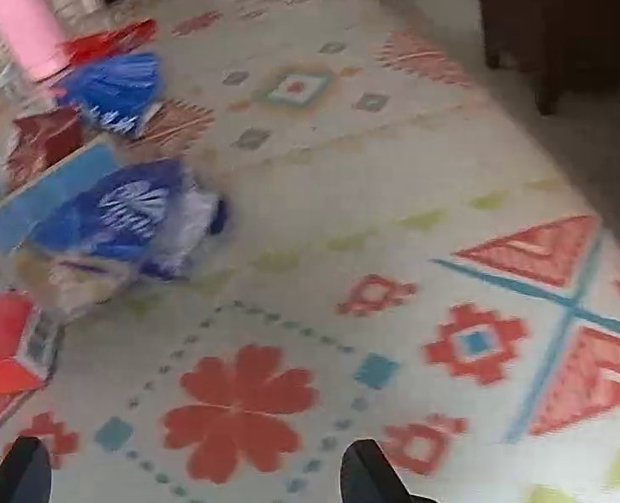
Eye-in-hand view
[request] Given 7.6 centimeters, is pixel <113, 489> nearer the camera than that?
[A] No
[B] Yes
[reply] [A]
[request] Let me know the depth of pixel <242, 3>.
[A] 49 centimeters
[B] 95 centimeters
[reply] [A]
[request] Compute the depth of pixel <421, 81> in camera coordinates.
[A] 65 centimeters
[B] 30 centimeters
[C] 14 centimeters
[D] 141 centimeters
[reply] [B]
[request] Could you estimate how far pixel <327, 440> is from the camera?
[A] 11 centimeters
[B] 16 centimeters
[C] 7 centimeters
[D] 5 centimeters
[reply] [B]
